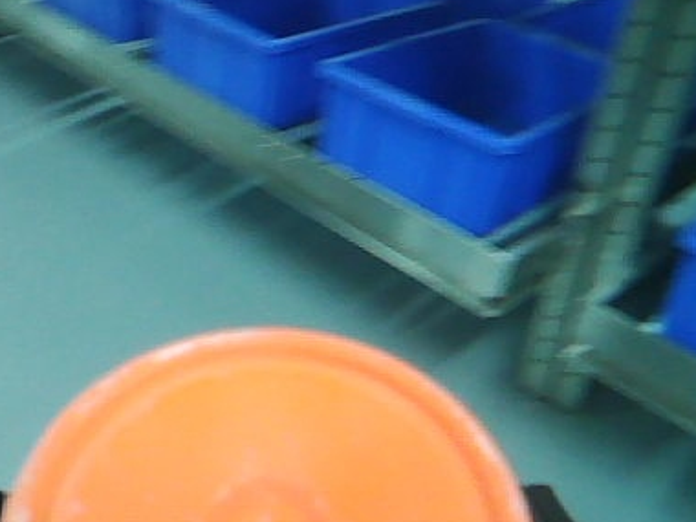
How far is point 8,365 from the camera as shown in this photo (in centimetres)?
157.2

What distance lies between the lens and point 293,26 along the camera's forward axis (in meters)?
1.84

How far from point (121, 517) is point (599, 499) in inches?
57.33

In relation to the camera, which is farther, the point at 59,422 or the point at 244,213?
the point at 244,213

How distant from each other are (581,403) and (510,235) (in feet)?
1.27

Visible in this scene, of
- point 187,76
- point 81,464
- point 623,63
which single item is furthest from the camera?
point 187,76

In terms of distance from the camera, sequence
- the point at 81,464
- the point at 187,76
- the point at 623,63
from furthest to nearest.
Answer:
the point at 187,76 → the point at 623,63 → the point at 81,464

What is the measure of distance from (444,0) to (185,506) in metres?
1.69

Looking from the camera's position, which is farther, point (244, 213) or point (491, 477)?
point (244, 213)

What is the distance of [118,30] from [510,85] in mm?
729

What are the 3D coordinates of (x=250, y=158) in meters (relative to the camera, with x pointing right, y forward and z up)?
(-0.167, 1.546, 0.176)

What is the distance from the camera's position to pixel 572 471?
58.53 inches

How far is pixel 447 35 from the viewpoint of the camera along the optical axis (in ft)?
5.27

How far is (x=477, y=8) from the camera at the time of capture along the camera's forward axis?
5.792 ft

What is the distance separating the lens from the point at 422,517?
10.1 cm

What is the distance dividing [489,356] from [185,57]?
2.492 feet

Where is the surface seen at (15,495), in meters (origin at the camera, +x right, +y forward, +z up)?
(-0.038, 0.100, -0.027)

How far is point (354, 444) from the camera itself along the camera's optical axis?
107mm

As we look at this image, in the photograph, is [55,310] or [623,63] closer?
[623,63]

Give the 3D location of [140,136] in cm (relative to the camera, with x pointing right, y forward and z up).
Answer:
(-49.9, 215.2, 30.1)

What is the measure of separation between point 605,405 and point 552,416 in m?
0.10

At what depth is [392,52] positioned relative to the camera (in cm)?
150.5

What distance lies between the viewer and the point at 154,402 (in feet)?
0.35
